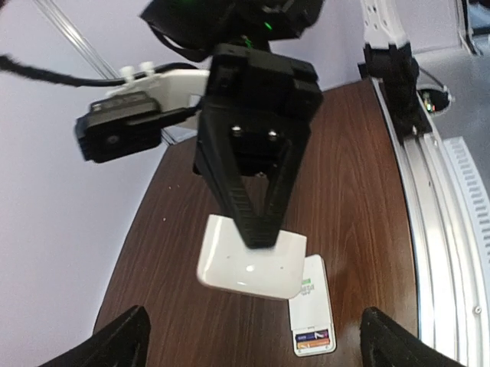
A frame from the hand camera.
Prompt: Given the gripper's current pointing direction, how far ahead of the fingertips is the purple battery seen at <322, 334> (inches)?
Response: 5 inches

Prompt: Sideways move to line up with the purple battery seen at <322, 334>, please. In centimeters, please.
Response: 9 centimeters right

